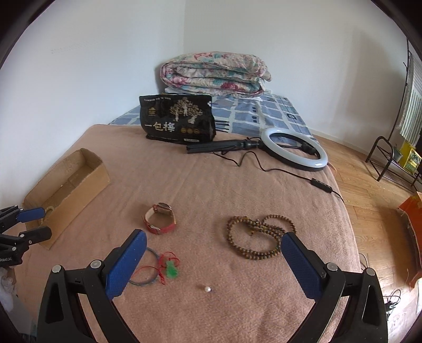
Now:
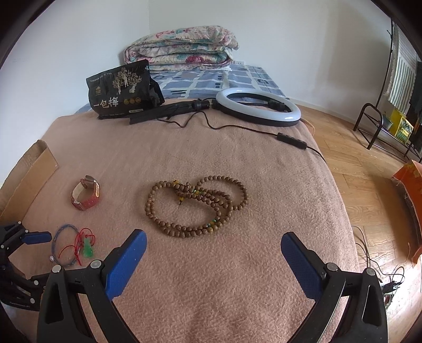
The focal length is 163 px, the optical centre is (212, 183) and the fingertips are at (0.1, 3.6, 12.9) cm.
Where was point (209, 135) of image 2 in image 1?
[262, 177]
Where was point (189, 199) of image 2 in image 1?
[258, 232]
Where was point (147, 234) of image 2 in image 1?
[228, 257]
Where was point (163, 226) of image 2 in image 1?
[243, 252]
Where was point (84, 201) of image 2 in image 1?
[165, 228]
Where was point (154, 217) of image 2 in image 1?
[236, 245]
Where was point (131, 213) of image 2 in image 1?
[213, 241]
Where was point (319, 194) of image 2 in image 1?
[339, 230]
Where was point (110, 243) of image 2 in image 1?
[196, 265]
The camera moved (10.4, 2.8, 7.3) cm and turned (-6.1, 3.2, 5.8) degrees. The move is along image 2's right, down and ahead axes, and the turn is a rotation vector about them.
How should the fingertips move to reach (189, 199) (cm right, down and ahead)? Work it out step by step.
Same point in image 1: (258, 232)
Lens distortion: too large to triangulate
Estimated depth ≈ 21.5 cm
Right of the camera = (x - centre x) · depth / focal length = (189 - 212) · 21.5 / 163 = -3.0 cm
Down from the camera = (y - centre y) · depth / focal length = (199 - 183) · 21.5 / 163 = 2.1 cm
From the fingertips = (right, down, depth) - fingertips = (-3.0, 2.1, 21.5) - (0.1, 3.6, 12.9) = (-3.1, -1.5, 8.6) cm
Between the fingers? no
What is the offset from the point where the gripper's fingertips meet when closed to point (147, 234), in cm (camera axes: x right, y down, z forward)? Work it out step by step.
Same point in image 1: (228, 257)
Lens distortion: too large to triangulate
Estimated depth ≈ 18.0 cm
Right of the camera ≈ -7.9 cm
Down from the camera ≈ 6.2 cm
From the fingertips = (right, down, depth) - fingertips = (-7.9, 6.2, 18.0) - (0.1, 3.6, 12.9) = (-8.0, 2.6, 5.1) cm
Between the fingers? no
